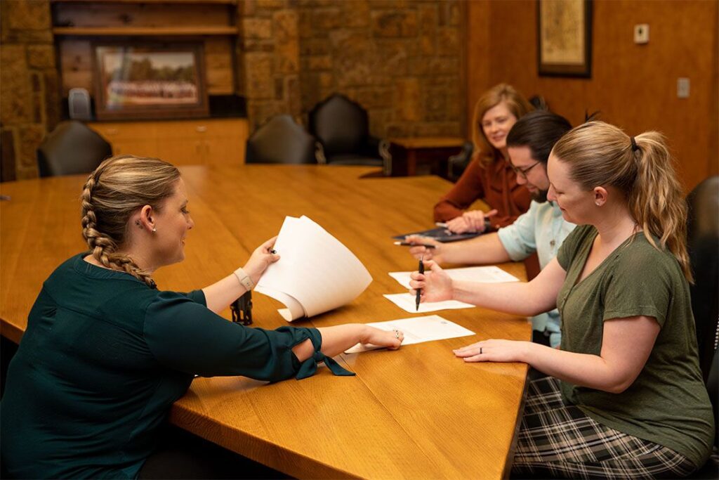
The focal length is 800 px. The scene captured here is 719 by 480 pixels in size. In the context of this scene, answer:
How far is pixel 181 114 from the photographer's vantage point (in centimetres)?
654

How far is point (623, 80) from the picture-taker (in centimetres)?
524

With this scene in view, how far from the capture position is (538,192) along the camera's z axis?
7.79 feet

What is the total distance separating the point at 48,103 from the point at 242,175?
9.13ft

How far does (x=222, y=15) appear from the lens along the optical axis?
6.96 meters

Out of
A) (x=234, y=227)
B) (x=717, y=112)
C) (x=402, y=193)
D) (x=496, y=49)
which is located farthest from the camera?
(x=496, y=49)

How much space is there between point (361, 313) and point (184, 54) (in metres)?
5.29

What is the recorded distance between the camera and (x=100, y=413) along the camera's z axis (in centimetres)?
149

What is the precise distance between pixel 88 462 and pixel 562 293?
3.56 ft

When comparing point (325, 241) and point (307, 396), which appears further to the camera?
point (325, 241)

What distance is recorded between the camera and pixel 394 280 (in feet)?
7.50

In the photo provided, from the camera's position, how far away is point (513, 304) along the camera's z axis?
77.7 inches

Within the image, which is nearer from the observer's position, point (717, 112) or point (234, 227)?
point (234, 227)

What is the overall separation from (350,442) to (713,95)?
12.4 feet

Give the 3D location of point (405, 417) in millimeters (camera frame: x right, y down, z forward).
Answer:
(82, 315, 1411)

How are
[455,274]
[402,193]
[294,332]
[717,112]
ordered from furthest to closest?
[717,112] > [402,193] > [455,274] > [294,332]

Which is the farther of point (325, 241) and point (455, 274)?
point (455, 274)

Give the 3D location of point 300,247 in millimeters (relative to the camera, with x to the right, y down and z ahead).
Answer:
(-140, 18, 1882)

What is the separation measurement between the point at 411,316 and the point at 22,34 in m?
5.20

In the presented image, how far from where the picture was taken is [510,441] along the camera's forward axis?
4.33ft

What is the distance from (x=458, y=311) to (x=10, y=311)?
119cm

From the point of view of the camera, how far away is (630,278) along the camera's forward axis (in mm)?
1590

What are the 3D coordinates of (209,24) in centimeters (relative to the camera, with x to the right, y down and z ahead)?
(-130, -187, 692)
